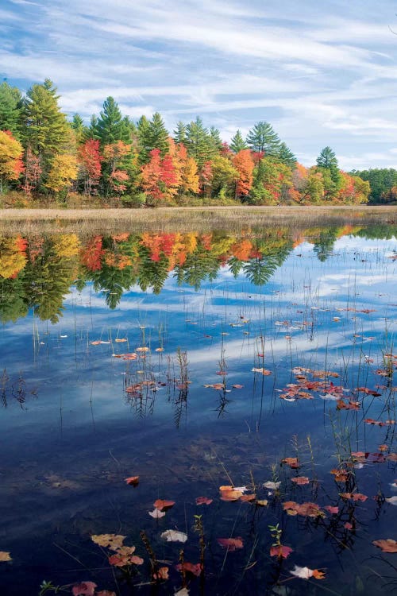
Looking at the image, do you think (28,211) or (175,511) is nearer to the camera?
(175,511)

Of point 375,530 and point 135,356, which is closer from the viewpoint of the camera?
point 375,530

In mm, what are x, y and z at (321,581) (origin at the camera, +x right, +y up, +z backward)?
(942, -2160, -3590)

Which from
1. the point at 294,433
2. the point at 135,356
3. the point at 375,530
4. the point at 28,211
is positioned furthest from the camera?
the point at 28,211

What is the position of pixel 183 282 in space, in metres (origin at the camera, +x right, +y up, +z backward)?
(-0.52, 0.55, -16.78)

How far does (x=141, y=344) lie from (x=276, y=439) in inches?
174

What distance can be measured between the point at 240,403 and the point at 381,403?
6.63 feet

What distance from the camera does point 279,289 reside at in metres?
15.6

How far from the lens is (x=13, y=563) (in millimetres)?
3705

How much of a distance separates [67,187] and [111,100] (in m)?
14.1

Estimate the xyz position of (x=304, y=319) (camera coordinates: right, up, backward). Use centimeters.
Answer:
(263, -54, -1167)

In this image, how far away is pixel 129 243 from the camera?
27.1 metres

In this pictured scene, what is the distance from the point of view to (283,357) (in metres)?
8.88

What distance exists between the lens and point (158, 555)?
3793 mm

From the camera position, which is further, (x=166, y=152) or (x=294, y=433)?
(x=166, y=152)

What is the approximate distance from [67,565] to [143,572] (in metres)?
0.61

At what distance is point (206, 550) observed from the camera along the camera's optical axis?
3873 millimetres

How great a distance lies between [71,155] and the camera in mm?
65375

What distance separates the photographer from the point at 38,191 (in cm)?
6625

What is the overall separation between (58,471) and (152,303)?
8.77 m

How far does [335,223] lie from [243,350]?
138 feet

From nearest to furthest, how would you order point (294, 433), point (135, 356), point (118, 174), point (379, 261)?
1. point (294, 433)
2. point (135, 356)
3. point (379, 261)
4. point (118, 174)

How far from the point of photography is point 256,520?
4.25 m
